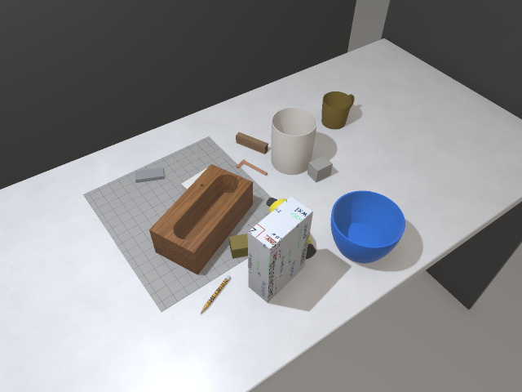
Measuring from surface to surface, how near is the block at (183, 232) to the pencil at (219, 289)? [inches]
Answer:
1.9
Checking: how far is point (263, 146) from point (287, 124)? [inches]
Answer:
3.0
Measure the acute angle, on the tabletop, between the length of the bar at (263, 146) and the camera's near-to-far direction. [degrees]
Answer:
61
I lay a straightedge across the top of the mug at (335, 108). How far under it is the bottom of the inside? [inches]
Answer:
2.6
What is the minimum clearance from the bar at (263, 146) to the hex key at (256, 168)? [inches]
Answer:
1.8
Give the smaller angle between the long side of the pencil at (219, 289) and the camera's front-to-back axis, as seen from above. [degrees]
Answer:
31
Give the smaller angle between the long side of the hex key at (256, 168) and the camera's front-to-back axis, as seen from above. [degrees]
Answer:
54
